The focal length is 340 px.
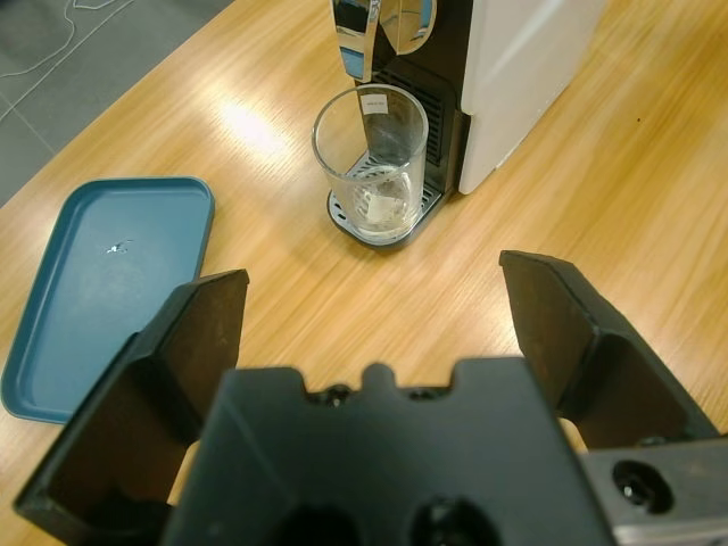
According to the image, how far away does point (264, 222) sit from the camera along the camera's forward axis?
32.5 centimetres

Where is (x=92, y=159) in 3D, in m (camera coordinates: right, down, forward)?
(-0.316, -0.153, 0.377)

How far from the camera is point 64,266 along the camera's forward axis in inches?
13.20

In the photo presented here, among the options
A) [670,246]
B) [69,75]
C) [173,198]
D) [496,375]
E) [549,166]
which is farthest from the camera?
[69,75]

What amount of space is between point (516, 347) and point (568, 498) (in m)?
0.237

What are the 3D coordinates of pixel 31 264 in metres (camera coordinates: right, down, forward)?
(-0.353, -0.032, 0.343)

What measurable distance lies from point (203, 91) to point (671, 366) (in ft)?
1.724

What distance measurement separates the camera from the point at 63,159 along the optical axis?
0.384 meters

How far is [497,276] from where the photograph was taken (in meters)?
0.280

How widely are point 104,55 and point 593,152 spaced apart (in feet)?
7.652

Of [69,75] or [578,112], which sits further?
[69,75]

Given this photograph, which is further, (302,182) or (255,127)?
(255,127)

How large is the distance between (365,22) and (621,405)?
178mm

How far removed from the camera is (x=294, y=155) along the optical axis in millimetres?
345

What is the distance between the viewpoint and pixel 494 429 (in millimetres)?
48

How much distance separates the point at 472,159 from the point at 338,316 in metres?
0.162

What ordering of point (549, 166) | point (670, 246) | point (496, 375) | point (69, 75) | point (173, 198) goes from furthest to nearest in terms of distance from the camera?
1. point (69, 75)
2. point (173, 198)
3. point (549, 166)
4. point (670, 246)
5. point (496, 375)

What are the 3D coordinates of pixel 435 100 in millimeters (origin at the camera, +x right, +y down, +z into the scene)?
(39, -118, 206)

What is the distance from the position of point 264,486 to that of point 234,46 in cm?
51.3

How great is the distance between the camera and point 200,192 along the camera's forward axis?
34.1 cm

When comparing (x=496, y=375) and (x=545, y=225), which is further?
(x=545, y=225)

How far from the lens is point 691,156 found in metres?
0.291

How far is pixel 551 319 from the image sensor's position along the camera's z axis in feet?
0.295
